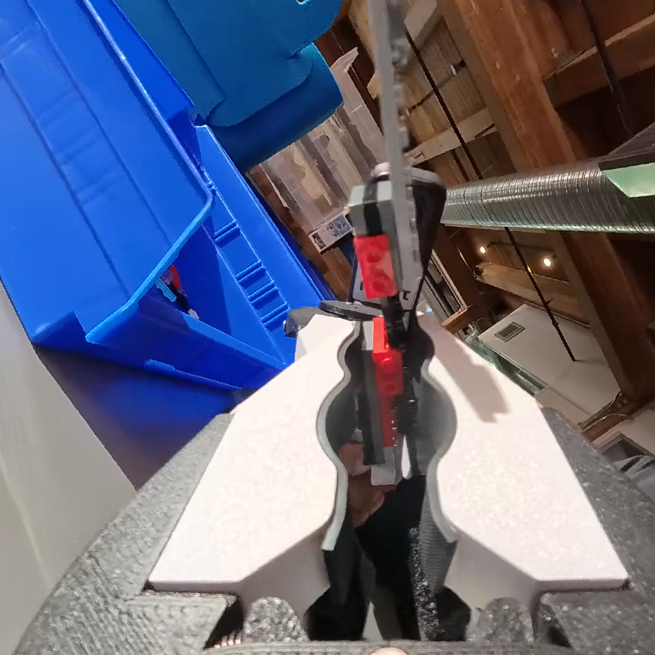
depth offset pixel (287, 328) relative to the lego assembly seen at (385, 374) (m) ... 0.09
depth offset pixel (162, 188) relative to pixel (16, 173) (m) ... -0.03
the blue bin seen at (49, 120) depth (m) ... 0.23
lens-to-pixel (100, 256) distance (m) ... 0.21
